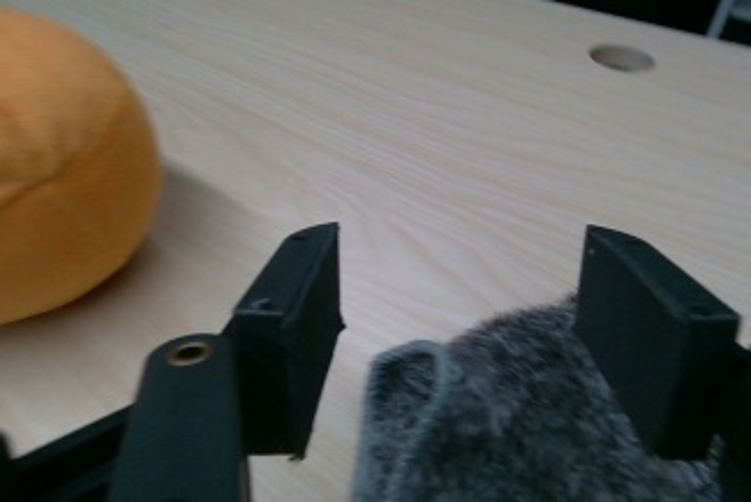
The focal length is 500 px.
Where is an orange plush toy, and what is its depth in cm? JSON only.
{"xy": [42, 158], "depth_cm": 15.3}
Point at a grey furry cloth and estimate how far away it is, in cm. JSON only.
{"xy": [497, 424], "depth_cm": 14.1}
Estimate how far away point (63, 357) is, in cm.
18.5
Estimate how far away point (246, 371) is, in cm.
7.0
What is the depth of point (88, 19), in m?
0.43
